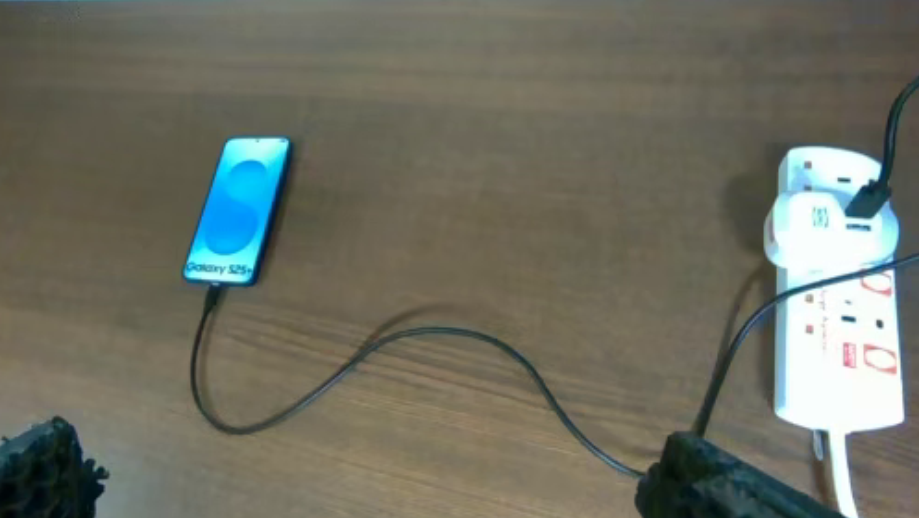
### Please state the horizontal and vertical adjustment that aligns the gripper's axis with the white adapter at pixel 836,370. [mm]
You'd move 296 millimeters right and 166 millimeters down.

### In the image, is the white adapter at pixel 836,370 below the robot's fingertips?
No.

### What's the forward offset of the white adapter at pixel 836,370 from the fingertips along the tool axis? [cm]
About 24.2 centimeters, forward only.

